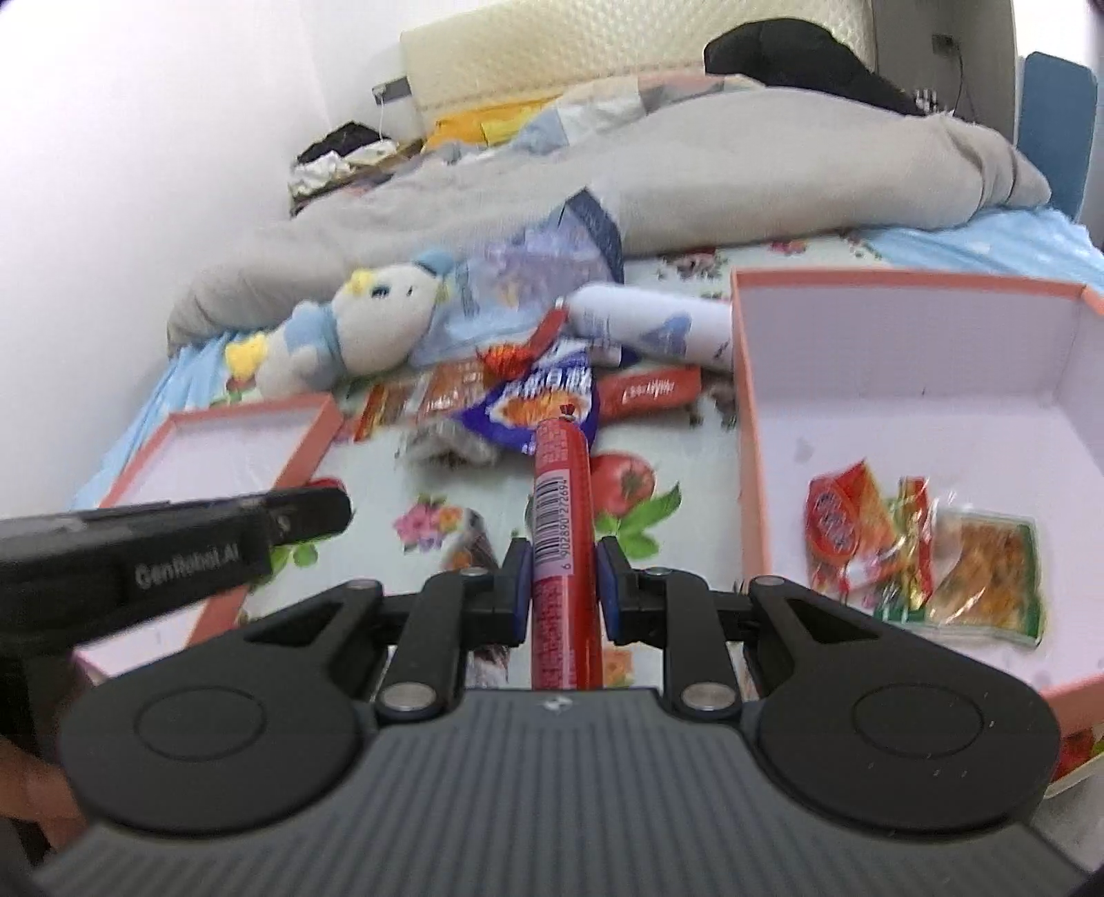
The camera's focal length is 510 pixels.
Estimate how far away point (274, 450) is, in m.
0.49
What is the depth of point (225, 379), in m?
0.66
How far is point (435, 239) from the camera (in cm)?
64.5
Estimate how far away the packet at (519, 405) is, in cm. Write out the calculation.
Actual size ~ 11.4 cm
Opposite edges: (457, 416), (596, 392)
Apparent size = sqrt((596 - 457)**2 + (416 - 392)**2) = 141 px
Depth = focal length * actual size / apparent size = 510 * 11.4 / 141 = 41.2 cm
